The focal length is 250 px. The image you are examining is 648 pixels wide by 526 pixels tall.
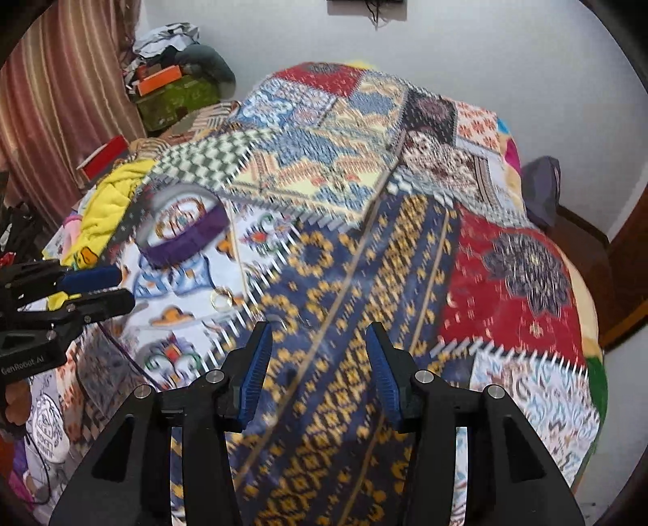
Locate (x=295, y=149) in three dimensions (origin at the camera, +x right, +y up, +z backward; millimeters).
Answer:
(-25, 146, -284)

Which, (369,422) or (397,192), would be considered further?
(397,192)

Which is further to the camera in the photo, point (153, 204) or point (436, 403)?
point (153, 204)

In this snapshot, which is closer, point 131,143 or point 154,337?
point 154,337

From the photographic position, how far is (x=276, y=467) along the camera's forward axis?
12.1 cm

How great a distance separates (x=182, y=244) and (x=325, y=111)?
50.0 centimetres

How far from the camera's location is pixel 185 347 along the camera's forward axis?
0.175 metres

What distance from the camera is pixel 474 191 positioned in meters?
0.373

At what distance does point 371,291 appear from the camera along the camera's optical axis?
0.209 meters

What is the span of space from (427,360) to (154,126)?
1933 millimetres

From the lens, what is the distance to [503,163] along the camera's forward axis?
17.58 inches

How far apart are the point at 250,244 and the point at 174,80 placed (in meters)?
1.543

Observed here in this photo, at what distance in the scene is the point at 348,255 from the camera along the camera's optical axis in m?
0.221

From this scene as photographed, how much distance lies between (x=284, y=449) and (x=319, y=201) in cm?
21.5

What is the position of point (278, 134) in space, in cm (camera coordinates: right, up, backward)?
(-5.3, 19.2, -32.3)

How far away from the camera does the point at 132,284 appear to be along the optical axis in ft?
0.658

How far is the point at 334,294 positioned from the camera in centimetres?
20.9

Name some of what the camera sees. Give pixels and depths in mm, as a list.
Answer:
- towel (110,194): 398 mm
- quilt (506,291): 159 mm
- box (182,227): 224 mm
